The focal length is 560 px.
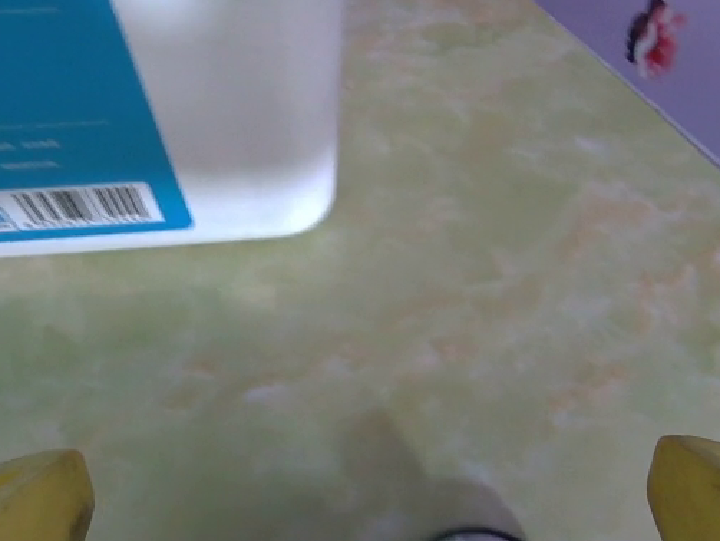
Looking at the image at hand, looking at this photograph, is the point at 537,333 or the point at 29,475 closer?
the point at 29,475

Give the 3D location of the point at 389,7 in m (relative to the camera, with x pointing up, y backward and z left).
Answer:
(0.149, -0.311, -0.017)

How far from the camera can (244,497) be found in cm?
15.9

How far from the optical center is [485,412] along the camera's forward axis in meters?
0.174

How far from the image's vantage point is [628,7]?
13.20 inches

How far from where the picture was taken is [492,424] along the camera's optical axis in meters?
0.172

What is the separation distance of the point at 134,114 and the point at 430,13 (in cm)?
21.5

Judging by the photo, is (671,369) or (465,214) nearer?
(671,369)

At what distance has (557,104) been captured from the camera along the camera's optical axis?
0.863 feet

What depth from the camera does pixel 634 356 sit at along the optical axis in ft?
0.610

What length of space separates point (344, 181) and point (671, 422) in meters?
0.145

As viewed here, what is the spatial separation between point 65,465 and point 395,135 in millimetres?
194

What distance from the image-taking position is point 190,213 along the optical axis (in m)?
0.186

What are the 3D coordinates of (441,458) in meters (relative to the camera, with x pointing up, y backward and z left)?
(-0.055, -0.166, -0.024)

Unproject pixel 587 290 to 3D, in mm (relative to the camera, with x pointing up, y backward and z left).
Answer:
(-7, -201, -82)

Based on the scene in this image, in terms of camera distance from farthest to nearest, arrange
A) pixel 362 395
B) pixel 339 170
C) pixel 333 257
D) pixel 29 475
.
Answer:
1. pixel 339 170
2. pixel 333 257
3. pixel 362 395
4. pixel 29 475

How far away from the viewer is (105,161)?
0.529ft

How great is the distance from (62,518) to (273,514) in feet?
0.255

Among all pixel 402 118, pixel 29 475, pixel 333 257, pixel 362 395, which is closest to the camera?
pixel 29 475

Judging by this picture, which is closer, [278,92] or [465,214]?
[278,92]

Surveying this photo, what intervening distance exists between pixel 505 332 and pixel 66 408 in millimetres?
143

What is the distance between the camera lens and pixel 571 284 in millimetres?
203

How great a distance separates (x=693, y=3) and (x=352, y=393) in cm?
28.6
